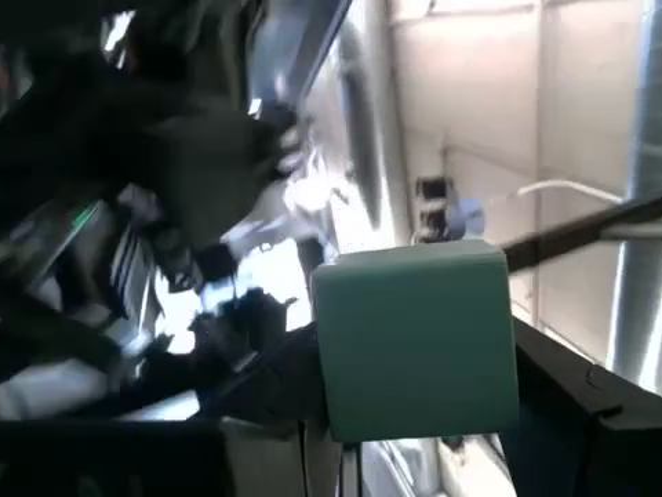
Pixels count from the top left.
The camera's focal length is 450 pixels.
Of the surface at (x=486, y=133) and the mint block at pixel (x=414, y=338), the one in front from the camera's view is the mint block at pixel (x=414, y=338).
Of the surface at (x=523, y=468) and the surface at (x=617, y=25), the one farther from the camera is the surface at (x=617, y=25).
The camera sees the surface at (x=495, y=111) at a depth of 8.5 ft.
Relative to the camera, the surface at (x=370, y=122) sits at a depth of 11.9 ft.
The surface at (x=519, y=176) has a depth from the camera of 8.4 ft.
